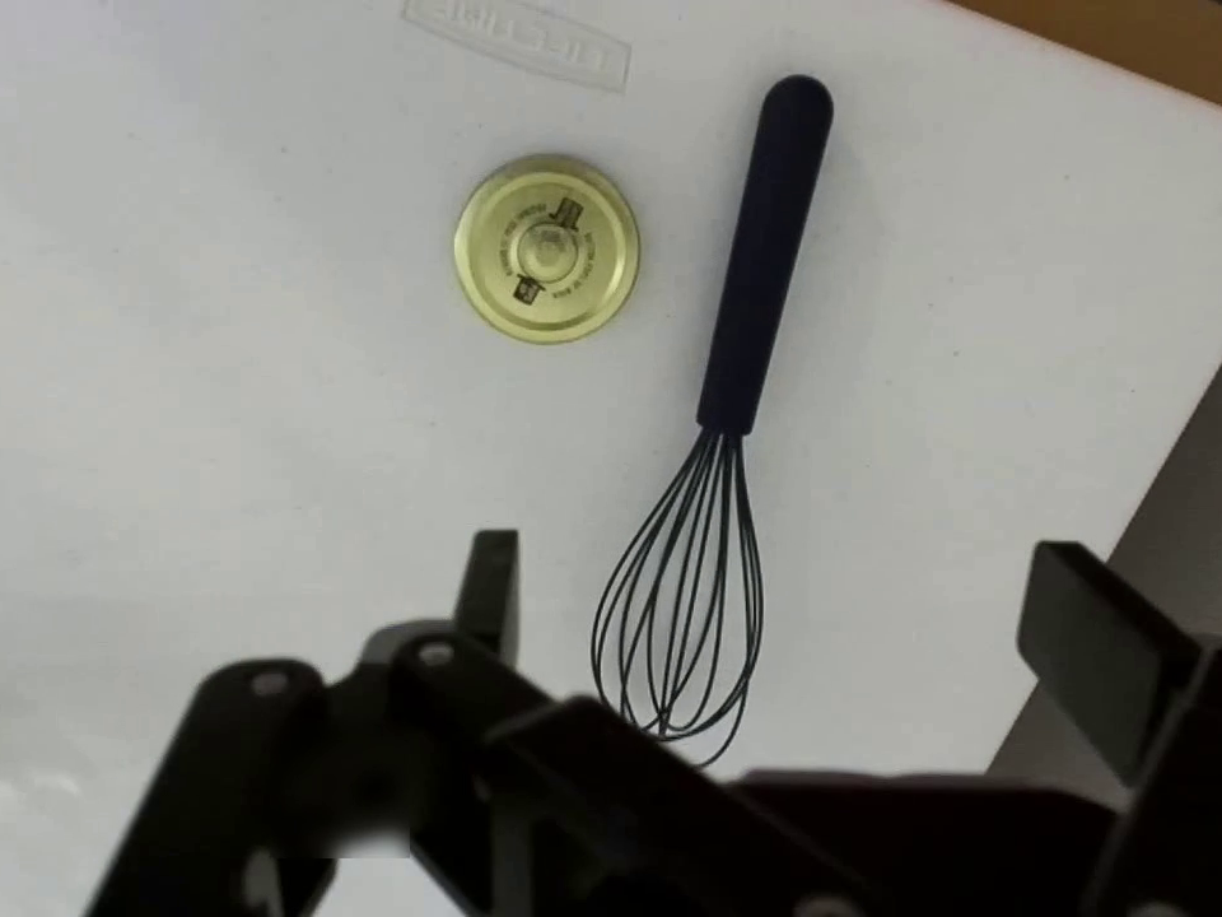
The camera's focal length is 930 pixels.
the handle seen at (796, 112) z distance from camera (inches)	12.3
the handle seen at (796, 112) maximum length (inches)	4.9
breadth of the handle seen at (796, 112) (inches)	0.9
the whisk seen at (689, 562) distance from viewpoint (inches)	15.2
